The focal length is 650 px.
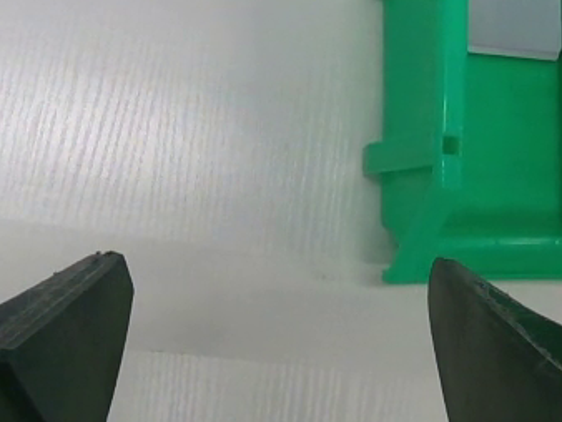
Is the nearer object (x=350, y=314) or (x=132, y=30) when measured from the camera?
(x=132, y=30)

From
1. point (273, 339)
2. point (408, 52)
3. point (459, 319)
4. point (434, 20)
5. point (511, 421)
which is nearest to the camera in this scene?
point (511, 421)

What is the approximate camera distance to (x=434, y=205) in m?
0.245

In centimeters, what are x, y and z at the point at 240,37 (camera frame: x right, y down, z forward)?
(-1.9, -8.1, 30.0)

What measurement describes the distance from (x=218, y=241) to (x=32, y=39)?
0.119m

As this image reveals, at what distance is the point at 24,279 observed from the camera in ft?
0.908

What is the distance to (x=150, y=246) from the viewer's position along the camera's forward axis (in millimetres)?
289

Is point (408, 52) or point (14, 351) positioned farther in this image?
point (408, 52)

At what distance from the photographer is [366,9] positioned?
1.033 ft

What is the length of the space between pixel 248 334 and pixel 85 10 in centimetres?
16.1

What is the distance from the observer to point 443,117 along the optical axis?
23.6 centimetres

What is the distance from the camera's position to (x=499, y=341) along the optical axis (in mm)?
94

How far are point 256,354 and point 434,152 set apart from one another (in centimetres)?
12.6

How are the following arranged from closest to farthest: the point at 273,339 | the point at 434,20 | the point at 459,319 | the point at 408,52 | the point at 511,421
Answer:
the point at 511,421 → the point at 459,319 → the point at 434,20 → the point at 408,52 → the point at 273,339

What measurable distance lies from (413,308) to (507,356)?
23.2 cm

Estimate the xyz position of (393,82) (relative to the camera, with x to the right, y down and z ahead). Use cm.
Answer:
(5.2, -6.0, 30.1)

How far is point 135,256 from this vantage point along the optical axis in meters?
0.288

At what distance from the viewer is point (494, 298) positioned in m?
0.111

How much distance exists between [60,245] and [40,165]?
0.035 metres

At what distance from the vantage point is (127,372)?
0.939 ft

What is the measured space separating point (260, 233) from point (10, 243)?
0.107 metres

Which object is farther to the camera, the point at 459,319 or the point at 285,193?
the point at 285,193

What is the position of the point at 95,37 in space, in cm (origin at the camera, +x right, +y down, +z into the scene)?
(-8.1, -7.6, 28.5)
